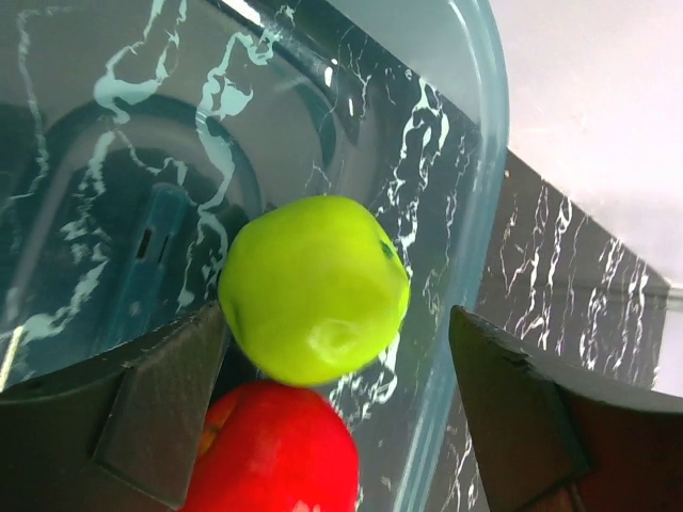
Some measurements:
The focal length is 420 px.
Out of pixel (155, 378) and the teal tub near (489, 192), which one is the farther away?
The teal tub near (489, 192).
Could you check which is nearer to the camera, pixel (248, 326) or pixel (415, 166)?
Pixel (248, 326).
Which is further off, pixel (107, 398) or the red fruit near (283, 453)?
The red fruit near (283, 453).
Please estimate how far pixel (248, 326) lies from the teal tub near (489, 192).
Roughly 0.245 meters.
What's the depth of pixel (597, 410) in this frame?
Roughly 0.064 meters.
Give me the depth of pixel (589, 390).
Roughly 0.076 meters.
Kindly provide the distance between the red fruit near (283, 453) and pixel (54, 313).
Roughly 0.104 meters.
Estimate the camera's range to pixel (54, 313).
Roughly 0.161 meters.
